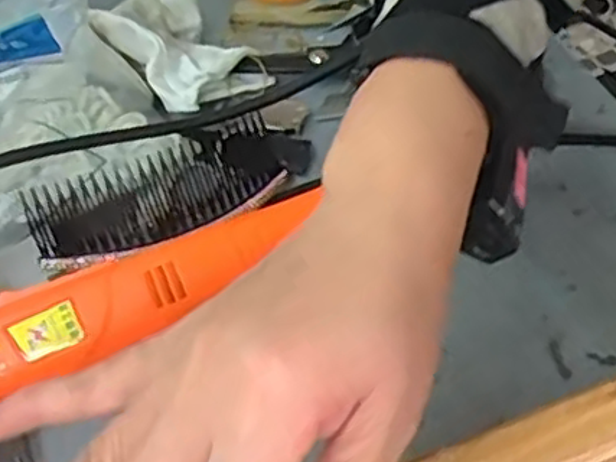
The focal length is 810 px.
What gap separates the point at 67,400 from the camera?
0.798ft

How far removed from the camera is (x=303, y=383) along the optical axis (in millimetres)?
198

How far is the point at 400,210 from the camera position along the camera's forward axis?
233 mm

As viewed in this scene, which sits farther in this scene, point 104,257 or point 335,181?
point 104,257

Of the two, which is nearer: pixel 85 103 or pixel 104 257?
pixel 104 257

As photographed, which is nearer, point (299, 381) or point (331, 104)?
point (299, 381)

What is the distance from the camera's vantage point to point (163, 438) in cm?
20.8

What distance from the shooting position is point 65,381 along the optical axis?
0.801ft

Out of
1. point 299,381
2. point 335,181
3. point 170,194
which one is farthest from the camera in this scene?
point 170,194

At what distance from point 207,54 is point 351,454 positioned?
0.963 feet

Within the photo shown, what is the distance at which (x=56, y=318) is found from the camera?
13.77 inches

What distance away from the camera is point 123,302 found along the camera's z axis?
1.158 feet

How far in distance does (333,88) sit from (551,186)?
136 millimetres

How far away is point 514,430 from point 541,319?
0.114 m

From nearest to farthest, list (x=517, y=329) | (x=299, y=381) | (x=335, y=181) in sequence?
(x=299, y=381) < (x=335, y=181) < (x=517, y=329)

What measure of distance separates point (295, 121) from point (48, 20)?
13.3 centimetres

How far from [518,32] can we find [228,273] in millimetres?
161

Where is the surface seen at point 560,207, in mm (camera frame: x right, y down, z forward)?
(127, -11, 395)

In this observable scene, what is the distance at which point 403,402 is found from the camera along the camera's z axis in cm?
21.4

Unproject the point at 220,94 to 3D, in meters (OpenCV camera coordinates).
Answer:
(-0.048, -0.076, 0.454)

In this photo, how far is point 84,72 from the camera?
1.373ft

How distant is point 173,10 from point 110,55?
5.8cm

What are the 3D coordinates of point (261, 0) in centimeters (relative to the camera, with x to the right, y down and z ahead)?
(-2.8, -14.1, 49.1)
